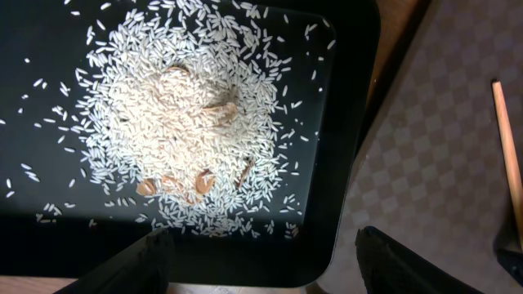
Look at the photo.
The straight-line distance between the gripper tips and the black tray near 60,249 is 16.2 cm.
